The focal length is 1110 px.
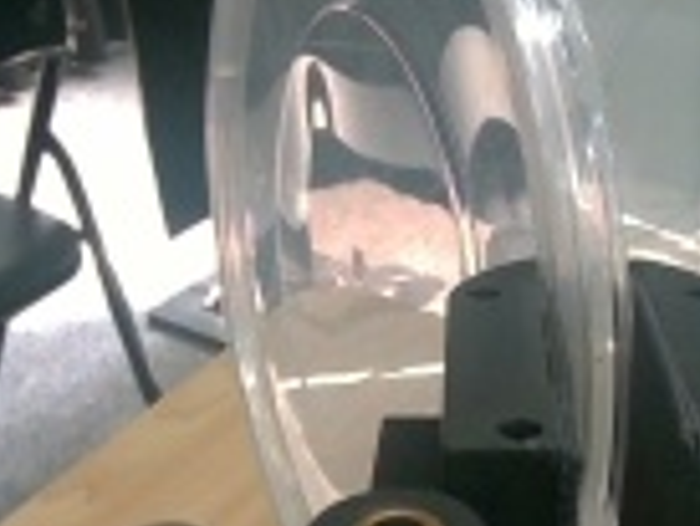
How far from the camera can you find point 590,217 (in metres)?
0.098

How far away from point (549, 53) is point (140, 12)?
1472 millimetres

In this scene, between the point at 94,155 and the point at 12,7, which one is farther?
the point at 94,155

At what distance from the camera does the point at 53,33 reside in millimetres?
1069

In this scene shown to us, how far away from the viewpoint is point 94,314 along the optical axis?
1818mm

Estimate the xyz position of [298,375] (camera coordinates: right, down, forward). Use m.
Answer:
(-0.009, 0.021, 0.205)

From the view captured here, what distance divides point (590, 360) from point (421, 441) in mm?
18

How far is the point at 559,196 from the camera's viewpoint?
98 millimetres

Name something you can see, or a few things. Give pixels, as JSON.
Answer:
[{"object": "cup", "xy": [421, 140]}]

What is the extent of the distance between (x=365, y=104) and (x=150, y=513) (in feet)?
1.347

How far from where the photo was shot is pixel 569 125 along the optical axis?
0.098m

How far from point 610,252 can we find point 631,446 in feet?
0.057

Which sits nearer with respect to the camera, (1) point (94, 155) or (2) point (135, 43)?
(2) point (135, 43)

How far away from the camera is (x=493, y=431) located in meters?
0.081

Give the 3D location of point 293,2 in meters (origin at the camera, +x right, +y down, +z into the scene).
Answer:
(-0.009, -0.045, 0.198)

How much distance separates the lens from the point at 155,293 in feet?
6.002

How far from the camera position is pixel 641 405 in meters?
0.092

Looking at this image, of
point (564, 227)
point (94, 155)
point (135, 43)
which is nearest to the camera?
point (564, 227)
